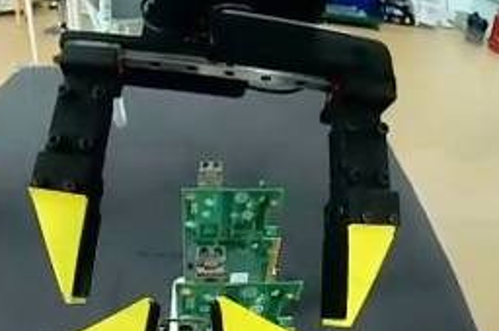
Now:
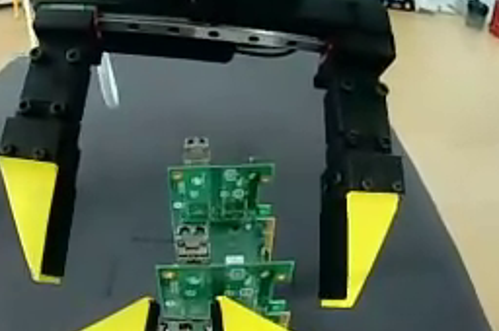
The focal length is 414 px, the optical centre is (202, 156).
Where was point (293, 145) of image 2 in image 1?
[294, 163]
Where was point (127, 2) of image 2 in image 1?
[148, 41]
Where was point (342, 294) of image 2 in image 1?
[342, 315]
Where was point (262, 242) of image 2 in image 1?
[267, 260]
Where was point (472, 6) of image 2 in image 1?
[472, 21]
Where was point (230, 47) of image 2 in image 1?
[244, 85]
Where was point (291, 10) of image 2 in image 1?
[301, 54]
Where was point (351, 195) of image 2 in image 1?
[352, 227]
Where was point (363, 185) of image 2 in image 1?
[363, 218]
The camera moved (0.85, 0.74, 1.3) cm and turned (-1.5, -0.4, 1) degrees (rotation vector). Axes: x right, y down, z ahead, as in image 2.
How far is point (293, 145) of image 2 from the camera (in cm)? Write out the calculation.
In image 1: (294, 163)
Lens distortion: small
Corrected for the turn = (294, 163) rotated by (1.5, 0.4, -1) degrees = (297, 151)
Disparity in y = 151 - 145 = 6 px, too small to triangulate
Estimated depth ≈ 51.6 cm
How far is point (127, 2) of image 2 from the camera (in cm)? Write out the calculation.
In image 1: (148, 41)
Lens distortion: too large to triangulate
Estimated depth ≈ 14.5 cm
